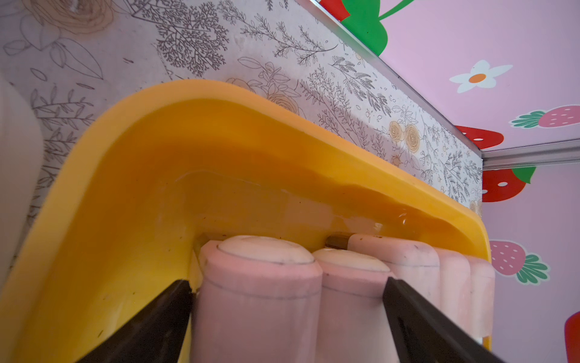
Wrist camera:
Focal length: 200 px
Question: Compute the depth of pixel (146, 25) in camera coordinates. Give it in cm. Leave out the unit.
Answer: 13.7

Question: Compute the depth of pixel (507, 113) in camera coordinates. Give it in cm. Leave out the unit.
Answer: 34.9

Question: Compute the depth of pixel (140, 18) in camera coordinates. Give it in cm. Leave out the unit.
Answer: 13.5

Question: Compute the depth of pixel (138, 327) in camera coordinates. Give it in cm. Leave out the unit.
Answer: 6.6

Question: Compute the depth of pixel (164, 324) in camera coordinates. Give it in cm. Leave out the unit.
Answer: 7.4

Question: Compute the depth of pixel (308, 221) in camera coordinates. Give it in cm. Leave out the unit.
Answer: 18.8

